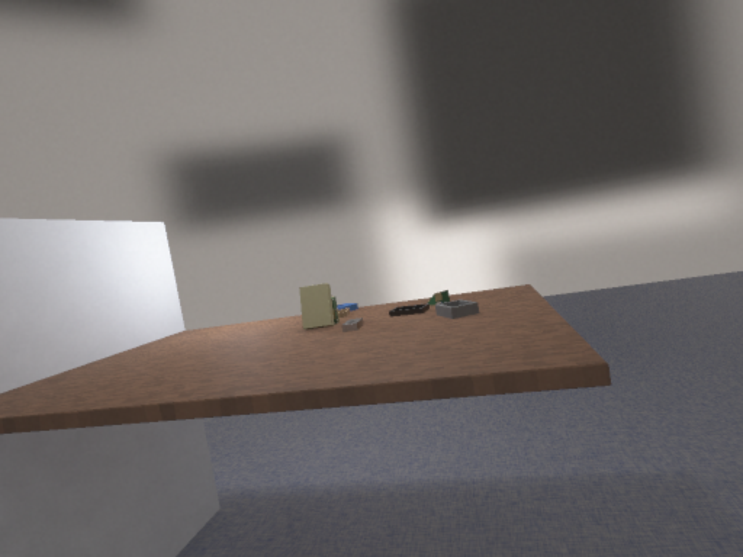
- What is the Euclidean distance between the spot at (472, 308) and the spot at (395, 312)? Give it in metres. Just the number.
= 0.23
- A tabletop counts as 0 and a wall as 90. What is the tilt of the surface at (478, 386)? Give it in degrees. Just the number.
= 90
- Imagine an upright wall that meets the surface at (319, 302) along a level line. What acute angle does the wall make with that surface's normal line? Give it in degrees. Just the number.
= 74
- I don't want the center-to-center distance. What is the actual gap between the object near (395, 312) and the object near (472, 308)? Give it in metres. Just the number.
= 0.06
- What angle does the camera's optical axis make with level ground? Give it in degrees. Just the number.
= 4
